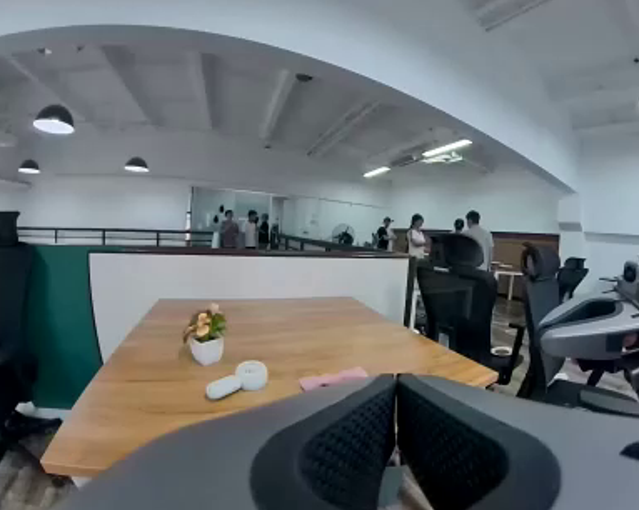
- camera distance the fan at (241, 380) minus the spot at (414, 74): -3.2 ft
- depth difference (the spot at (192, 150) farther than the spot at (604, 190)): 12.0 ft
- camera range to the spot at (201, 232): 20.2 ft
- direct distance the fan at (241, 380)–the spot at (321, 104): 16.0 ft
